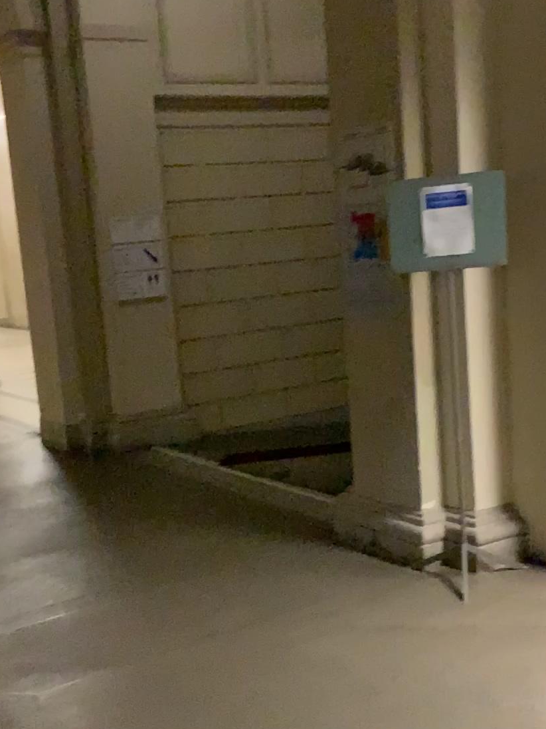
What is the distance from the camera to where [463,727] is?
3386 mm

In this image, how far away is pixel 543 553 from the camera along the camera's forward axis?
16.2 feet

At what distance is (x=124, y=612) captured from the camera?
468 cm

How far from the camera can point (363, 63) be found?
5.02 meters

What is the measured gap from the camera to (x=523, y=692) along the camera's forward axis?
3602 mm

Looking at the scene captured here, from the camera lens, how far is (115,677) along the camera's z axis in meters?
3.99

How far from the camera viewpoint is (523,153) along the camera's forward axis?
477cm

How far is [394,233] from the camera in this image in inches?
193

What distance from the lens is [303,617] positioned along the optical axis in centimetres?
449
